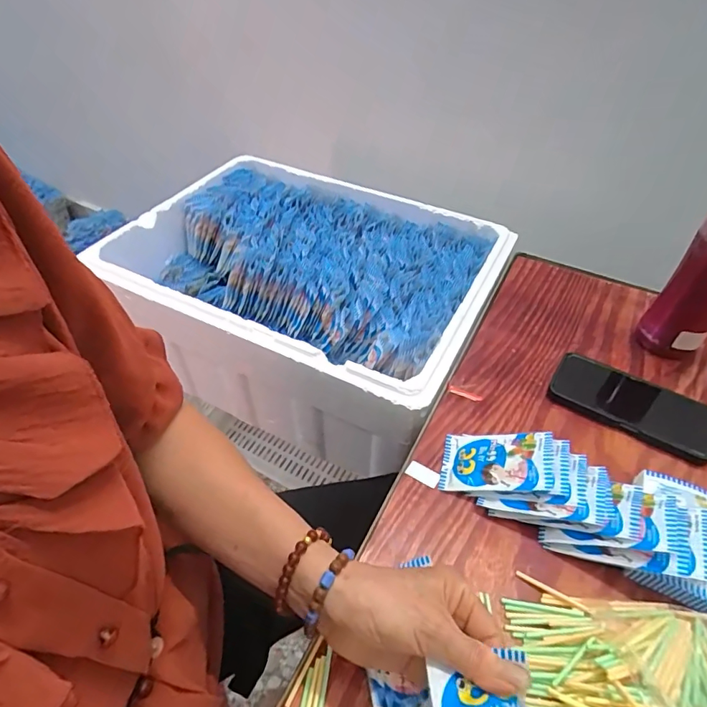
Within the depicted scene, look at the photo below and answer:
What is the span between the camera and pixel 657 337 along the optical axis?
0.568m

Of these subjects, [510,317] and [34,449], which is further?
[510,317]

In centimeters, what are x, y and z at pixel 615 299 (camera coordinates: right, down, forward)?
(38.2, -7.9, 66.2)

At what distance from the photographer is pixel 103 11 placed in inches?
41.00

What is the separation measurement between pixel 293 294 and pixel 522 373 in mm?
354

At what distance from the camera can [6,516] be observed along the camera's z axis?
189 millimetres

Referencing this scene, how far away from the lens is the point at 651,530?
0.368 meters

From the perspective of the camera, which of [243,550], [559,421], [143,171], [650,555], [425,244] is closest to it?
[243,550]

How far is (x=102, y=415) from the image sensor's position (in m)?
0.222

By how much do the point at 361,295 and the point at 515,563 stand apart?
414 millimetres

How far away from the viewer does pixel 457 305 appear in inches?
24.72

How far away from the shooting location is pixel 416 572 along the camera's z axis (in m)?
0.302

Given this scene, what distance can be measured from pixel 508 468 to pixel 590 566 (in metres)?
0.103

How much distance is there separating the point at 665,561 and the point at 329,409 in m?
0.374

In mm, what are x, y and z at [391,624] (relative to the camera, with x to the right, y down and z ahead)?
(22, 162, 271)

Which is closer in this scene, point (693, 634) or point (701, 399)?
point (693, 634)

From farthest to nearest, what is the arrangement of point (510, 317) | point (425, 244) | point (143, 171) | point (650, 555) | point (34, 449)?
point (143, 171), point (425, 244), point (510, 317), point (650, 555), point (34, 449)

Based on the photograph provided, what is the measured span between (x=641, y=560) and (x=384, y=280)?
0.470 metres

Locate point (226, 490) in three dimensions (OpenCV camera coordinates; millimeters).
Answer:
(-95, 102, 339)

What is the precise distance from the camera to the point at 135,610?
269mm

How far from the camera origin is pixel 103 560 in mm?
232

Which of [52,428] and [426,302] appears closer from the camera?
[52,428]

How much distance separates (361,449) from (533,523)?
0.846 ft
